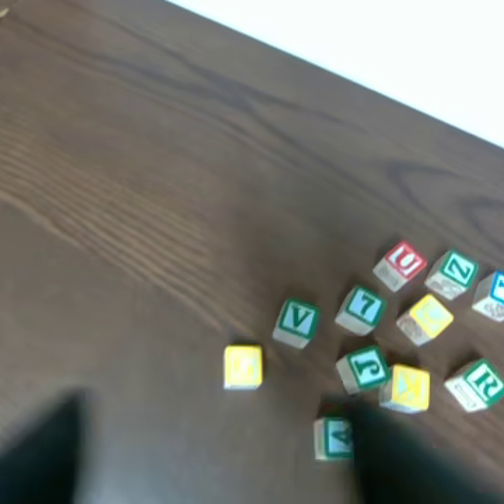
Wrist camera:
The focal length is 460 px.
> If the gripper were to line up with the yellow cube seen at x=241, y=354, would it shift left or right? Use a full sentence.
To grasp the yellow cube seen at x=241, y=354, the jaws have to slide right.
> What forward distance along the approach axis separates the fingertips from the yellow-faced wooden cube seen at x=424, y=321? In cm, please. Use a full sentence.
Measured along the approach axis, the fingertips are short of the yellow-faced wooden cube seen at x=424, y=321 by 25.8 cm.
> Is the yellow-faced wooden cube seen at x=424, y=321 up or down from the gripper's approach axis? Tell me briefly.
Shift down.
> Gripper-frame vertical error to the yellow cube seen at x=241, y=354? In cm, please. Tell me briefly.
It's 16.9 cm down in the gripper's frame.
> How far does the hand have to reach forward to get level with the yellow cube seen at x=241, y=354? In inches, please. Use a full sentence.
The forward distance from the fingertips along the approach axis to the yellow cube seen at x=241, y=354 is 9.1 in.
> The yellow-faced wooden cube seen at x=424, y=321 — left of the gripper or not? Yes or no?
no
